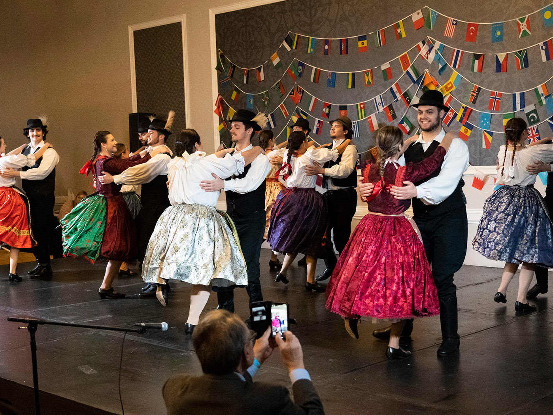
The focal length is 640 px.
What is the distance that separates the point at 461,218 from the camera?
334 centimetres

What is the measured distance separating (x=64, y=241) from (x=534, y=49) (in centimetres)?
446

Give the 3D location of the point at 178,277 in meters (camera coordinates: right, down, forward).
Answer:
(-0.57, 0.41, 3.72)

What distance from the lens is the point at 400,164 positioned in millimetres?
3348

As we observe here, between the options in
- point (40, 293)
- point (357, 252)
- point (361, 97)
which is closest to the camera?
point (357, 252)

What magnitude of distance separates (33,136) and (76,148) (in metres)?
4.22

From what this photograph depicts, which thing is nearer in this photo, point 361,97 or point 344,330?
point 344,330

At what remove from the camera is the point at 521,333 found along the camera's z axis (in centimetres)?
372

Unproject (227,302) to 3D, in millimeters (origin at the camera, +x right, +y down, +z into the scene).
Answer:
(-307, 591, 4003)

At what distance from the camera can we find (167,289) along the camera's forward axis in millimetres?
5090

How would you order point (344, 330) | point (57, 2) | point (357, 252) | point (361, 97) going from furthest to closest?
point (57, 2)
point (361, 97)
point (344, 330)
point (357, 252)

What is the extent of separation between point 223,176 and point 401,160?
1085 mm

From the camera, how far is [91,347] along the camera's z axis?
3.74 m

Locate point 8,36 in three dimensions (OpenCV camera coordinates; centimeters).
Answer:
(-460, -293, 1104)

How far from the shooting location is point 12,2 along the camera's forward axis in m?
11.0

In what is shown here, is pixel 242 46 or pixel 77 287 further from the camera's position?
pixel 242 46

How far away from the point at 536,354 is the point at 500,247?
3.98 feet

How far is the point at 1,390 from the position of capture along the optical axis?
3.24 metres

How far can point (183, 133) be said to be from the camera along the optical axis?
12.8 ft

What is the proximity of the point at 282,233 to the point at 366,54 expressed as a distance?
269 cm

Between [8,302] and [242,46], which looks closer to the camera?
[8,302]

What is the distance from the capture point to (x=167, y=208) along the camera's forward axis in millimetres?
3929

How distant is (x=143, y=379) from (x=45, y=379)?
0.50 metres
